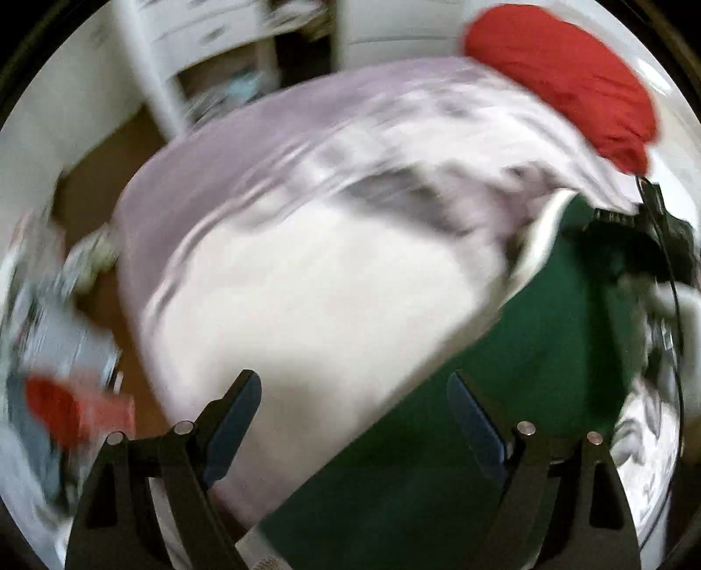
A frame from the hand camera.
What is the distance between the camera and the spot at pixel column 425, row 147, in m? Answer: About 0.349 m.
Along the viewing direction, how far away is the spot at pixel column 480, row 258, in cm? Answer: The depth is 27.2 cm.
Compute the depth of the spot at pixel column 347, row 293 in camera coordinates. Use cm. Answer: Around 25.1 cm.
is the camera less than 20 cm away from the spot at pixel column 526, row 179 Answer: No.
